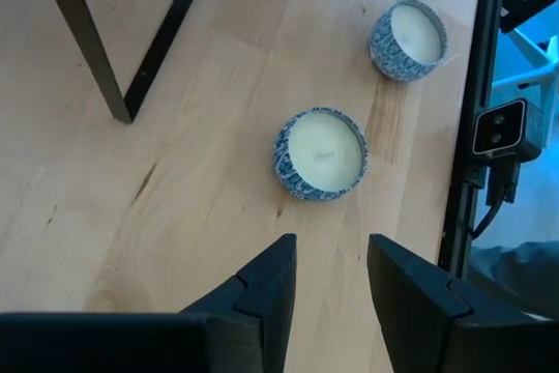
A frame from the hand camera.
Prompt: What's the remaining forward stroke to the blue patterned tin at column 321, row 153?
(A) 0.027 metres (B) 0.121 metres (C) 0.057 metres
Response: (B)

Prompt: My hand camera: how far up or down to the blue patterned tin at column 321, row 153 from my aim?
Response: Up 0.002 metres.

